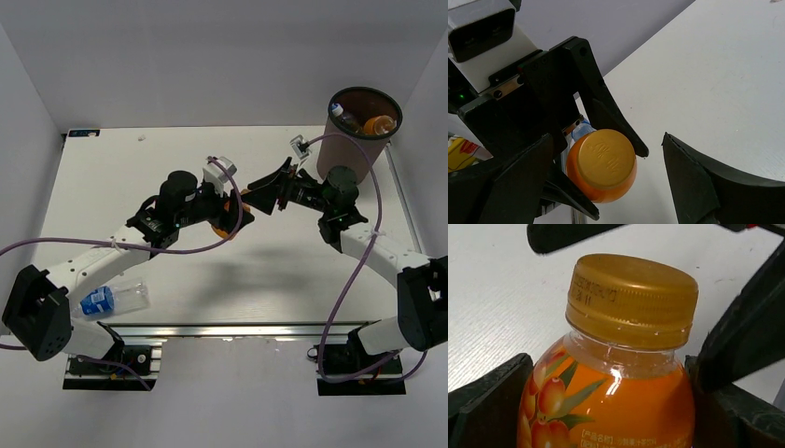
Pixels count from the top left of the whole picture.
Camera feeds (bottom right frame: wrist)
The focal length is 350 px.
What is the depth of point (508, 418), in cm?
11.4
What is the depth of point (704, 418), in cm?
11.2
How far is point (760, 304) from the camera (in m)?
0.074
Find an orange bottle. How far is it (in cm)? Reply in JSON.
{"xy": [614, 410], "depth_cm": 9.8}
